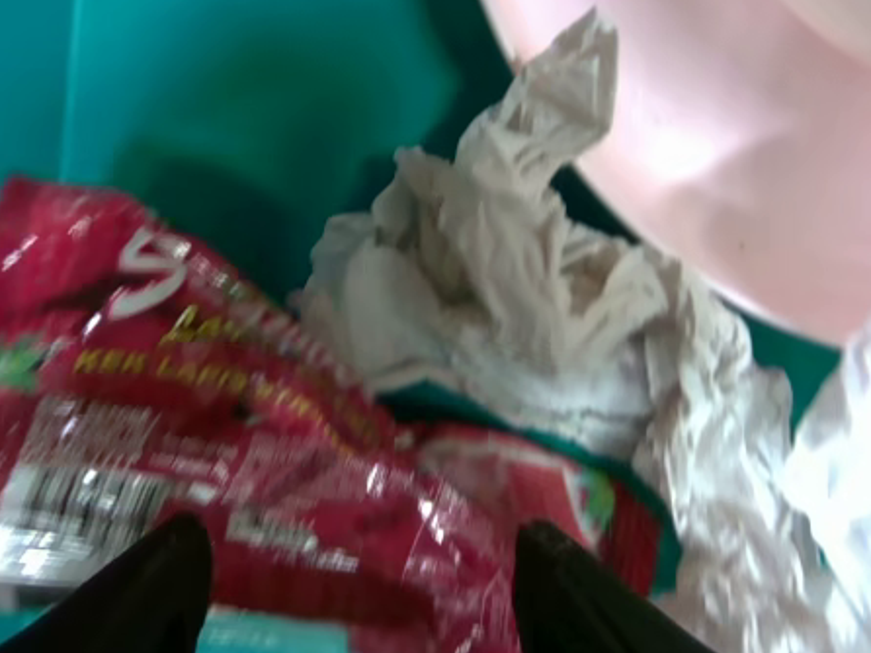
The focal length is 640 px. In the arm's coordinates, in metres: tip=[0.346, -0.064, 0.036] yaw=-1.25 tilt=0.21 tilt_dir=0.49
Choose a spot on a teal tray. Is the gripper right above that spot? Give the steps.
Teal tray: at (221, 90)
Where the gripper would land: (366, 443)
Offset right in the image ≈ -0.027 m
Offset up in the image ≈ 0.068 m
Image right, in the arm's axes = (cos(yaw), sin(yaw)) = (cos(-1.25), sin(-1.25)) = (0.315, -0.949)
Image up, in the arm's axes = (-sin(yaw), cos(yaw)) = (0.949, 0.315)
Move = offset right × image right + offset up × image up = -0.027 × (0.315, -0.949) + 0.068 × (0.949, 0.315) = (0.056, 0.047) m
Goal = tip + move = (0.346, -0.064) + (0.056, 0.047) = (0.402, -0.017) m
Length of the move = √(0.056² + 0.047²) = 0.073 m
Lined up (within 0.02 m)? 0.073 ≥ 0.02, so no
